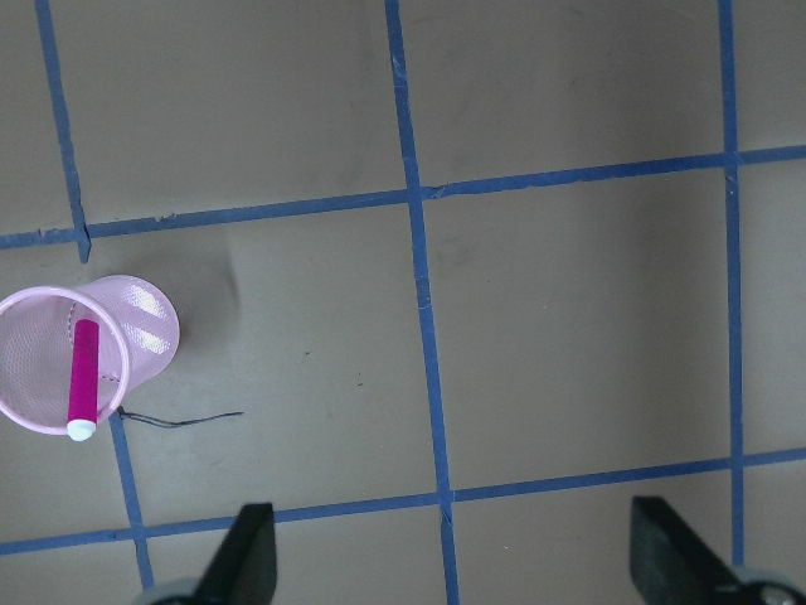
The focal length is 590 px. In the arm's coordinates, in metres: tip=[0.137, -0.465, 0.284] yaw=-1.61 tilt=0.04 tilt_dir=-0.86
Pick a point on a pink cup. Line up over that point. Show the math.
Pink cup: at (135, 315)
Going straight down, the gripper lands at: (412, 344)
Offset right in the image ≈ -0.184 m
Offset up in the image ≈ 0.033 m
Image right, in the arm's axes = (cos(yaw), sin(yaw)) = (cos(-1.61), sin(-1.61)) = (-0.039, -0.999)
Image up, in the arm's axes = (-sin(yaw), cos(yaw)) = (0.999, -0.039)
Move = offset right × image right + offset up × image up = -0.184 × (-0.039, -0.999) + 0.033 × (0.999, -0.039) = (0.040, 0.183) m
Target = tip + move = (0.137, -0.465) + (0.040, 0.183) = (0.177, -0.282) m
Distance to move = √(0.040² + 0.183²) = 0.187 m
Lined up already (within 0.02 m)? 0.187 ≥ 0.02, so no
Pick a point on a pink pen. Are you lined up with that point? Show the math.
Pink pen: at (82, 412)
Going straight down, the gripper lands at: (412, 344)
Offset right in the image ≈ -0.197 m
Offset up in the image ≈ -0.019 m
Image right, in the arm's axes = (cos(yaw), sin(yaw)) = (cos(-1.61), sin(-1.61)) = (-0.039, -0.999)
Image up, in the arm's axes = (-sin(yaw), cos(yaw)) = (0.999, -0.039)
Move = offset right × image right + offset up × image up = -0.197 × (-0.039, -0.999) + (-0.019) × (0.999, -0.039) = (-0.011, 0.198) m
Target = tip + move = (0.137, -0.465) + (-0.011, 0.198) = (0.126, -0.267) m
Distance to move = √((-0.011)² + 0.198²) = 0.198 m
Lined up (within 0.02 m)? 0.198 ≥ 0.02, so no
